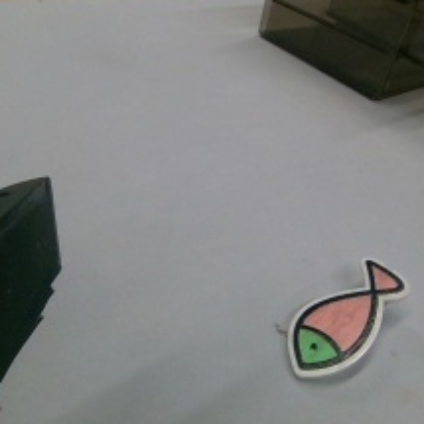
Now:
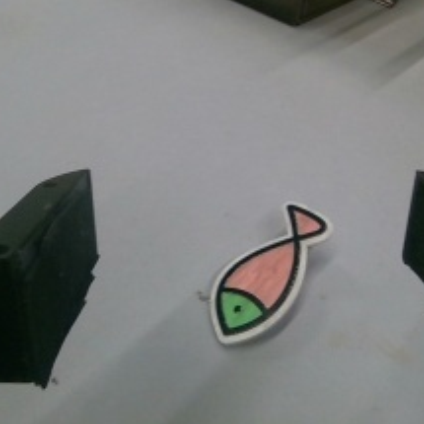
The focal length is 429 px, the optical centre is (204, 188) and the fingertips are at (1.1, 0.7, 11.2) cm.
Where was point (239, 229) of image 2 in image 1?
[316, 275]
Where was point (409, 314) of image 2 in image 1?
out of view
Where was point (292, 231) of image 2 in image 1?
[370, 285]
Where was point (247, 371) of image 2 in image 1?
[320, 408]
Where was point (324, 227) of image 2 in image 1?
[401, 286]
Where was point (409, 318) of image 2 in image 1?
out of view
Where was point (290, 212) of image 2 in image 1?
[369, 267]
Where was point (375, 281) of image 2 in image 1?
out of view
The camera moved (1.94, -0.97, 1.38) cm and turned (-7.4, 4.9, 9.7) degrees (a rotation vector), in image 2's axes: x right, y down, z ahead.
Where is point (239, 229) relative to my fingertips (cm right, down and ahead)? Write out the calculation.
Same point in image 1: (316, 275)
Lens distortion: small
With the camera's turn undone = (316, 275) rotated by (7.4, -4.9, -9.7) degrees = (284, 201)
Shift in x = 284 - 239 = 45 px
Pixels from centre = 284 - 204 = 80 px
Depth = (focal length × move right - pixels from centre × move ahead) / shift = (429 × 1.94 - 80 × 1.38) / 45 = (832.26 - 110.4) / 45 = 721.86 / 45 = 16.0 cm
Right of the camera = (x - centre x) × depth / focal length = (239 - 204) × 16.0 / 429 = 1.3 cm
Down from the camera = (y - centre y) × depth / focal length = (229 - 188) × 16.0 / 429 = 1.5 cm
From the fingertips = (right, down, depth) - fingertips = (1.3, 1.5, 16.0) - (1.1, 0.7, 11.2) = (0.2, 0.8, 4.8) cm
Between the fingers? no
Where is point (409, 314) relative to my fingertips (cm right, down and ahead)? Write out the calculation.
Same point in image 1: out of view, so can't triangulate
Depth ≈ 13.8 cm
Right of the camera = (x - centre x) × depth / focal length = (409 - 204) × 13.8 / 429 = 6.6 cm
Down from the camera = (y - centre y) × depth / focal length = (314 - 188) × 13.8 / 429 = 4.1 cm
From the fingertips = (right, down, depth) - fingertips = (6.6, 4.1, 13.8) - (1.1, 0.7, 11.2) = (5.5, 3.4, 2.6) cm
Between the fingers? no
